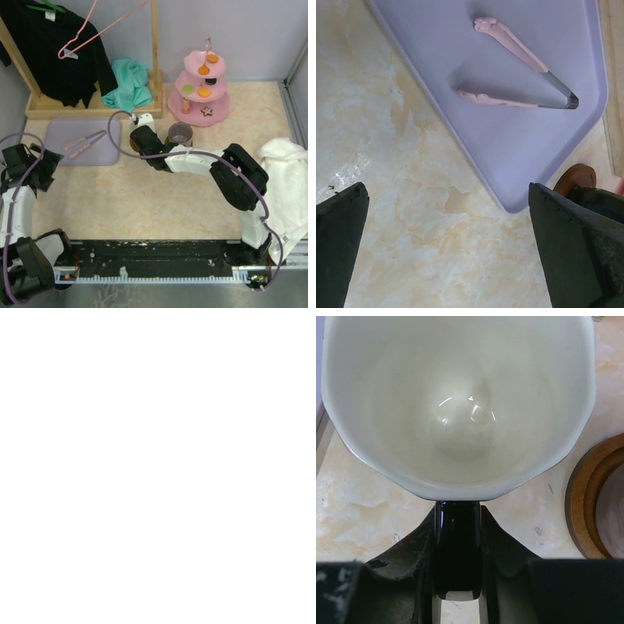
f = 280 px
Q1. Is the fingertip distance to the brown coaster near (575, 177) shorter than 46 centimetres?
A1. yes

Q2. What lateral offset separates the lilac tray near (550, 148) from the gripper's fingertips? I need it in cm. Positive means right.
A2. 12.9

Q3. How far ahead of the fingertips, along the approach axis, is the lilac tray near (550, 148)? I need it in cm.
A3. 15.1

